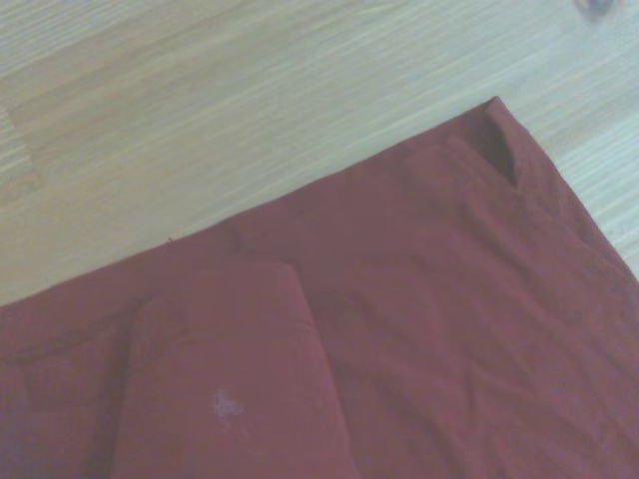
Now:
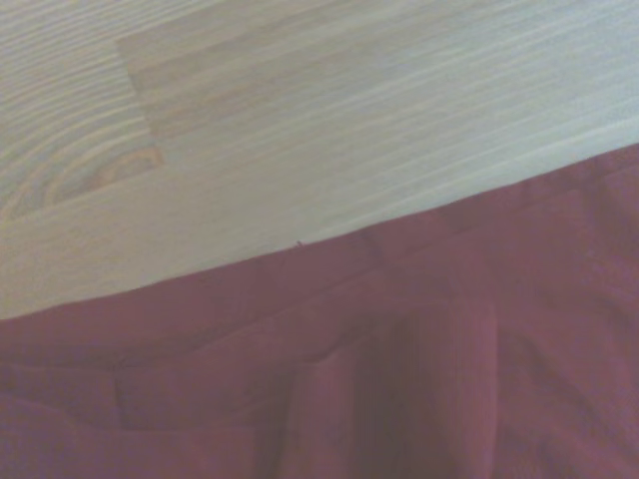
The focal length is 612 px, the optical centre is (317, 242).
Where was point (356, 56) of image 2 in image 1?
[203, 76]
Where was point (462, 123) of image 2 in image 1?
[296, 125]
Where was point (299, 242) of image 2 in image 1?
[170, 239]
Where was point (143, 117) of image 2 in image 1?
[23, 146]
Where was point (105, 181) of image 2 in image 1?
out of view
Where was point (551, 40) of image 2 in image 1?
[361, 50]
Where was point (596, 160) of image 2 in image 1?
[402, 144]
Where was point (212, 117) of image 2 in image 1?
[84, 140]
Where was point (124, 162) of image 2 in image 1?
[11, 187]
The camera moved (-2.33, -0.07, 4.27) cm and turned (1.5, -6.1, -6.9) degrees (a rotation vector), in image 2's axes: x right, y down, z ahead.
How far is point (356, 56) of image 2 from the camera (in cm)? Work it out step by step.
Same point in image 1: (203, 76)
Lens distortion: small
With the camera's turn undone = (203, 76) rotated by (-1.5, 6.1, 6.9) degrees = (289, 87)
Shift in x = 289 - 356 = -67 px
Pixels from centre = 289 - 317 = -28 px
Depth = (focal length · move right - pixels from centre · move ahead) / shift = (612 · (-2.33) - (-28) · 4.27) / (-67) = (-1425.96 - (-119.56)) / (-67) = -1306.4 / (-67) = 19.5 cm
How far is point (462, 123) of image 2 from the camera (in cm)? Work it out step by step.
Same point in image 1: (296, 125)
Lens distortion: small
With the camera's turn undone = (296, 125) rotated by (-1.5, 6.1, 6.9) degrees = (374, 143)
Shift in x = 374 - 462 = -88 px
Pixels from centre = 374 - 317 = 57 px
Depth = (focal length · move right - pixels from centre · move ahead) / shift = (612 · (-2.33) - 57 · 4.27) / (-88) = (-1425.96 - 243.39) / (-88) = -1669.35 / (-88) = 19.0 cm
